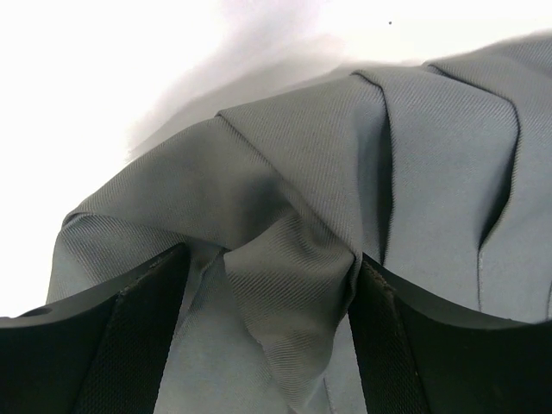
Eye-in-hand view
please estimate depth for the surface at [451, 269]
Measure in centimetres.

Roughly 17 centimeters.

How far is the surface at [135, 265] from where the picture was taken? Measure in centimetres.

Roughly 13 centimeters.

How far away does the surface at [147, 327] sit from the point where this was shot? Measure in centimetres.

Roughly 11 centimeters.

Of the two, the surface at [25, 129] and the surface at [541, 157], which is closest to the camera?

The surface at [25, 129].

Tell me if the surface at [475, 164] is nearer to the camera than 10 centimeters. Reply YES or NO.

NO.

